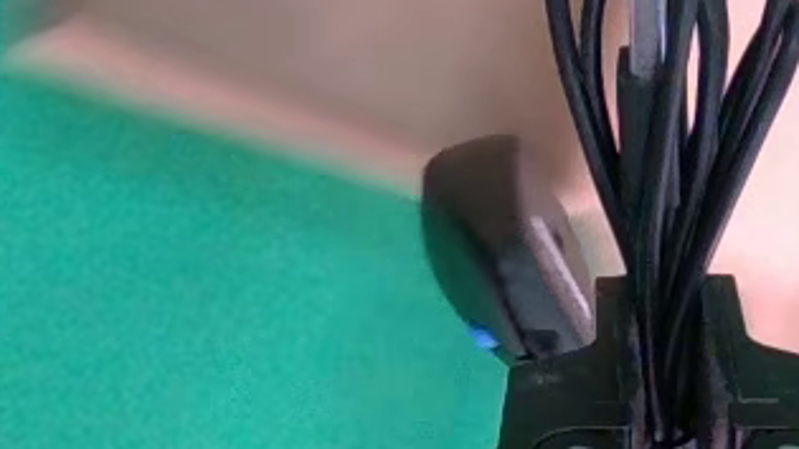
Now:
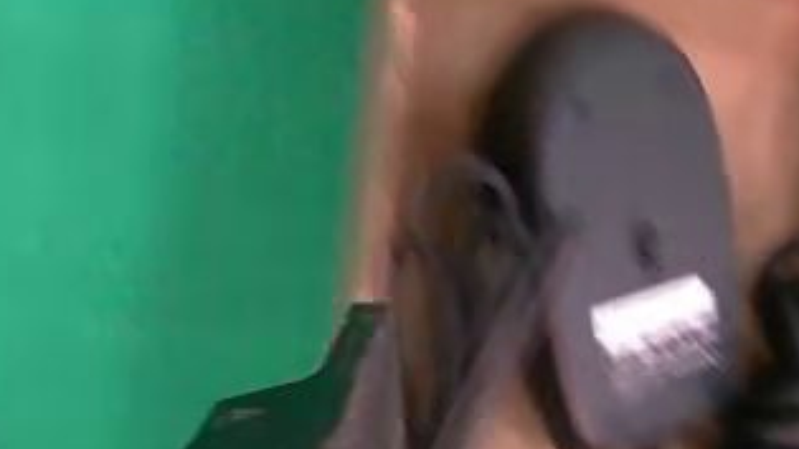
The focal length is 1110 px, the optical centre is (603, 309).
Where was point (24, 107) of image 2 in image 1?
out of view
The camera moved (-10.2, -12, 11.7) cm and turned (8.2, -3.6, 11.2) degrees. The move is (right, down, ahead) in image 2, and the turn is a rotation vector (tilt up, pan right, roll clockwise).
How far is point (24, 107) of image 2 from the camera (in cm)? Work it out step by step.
Match in image 1: out of view, so can't triangulate
Depth by eye ≈ 22.5 cm
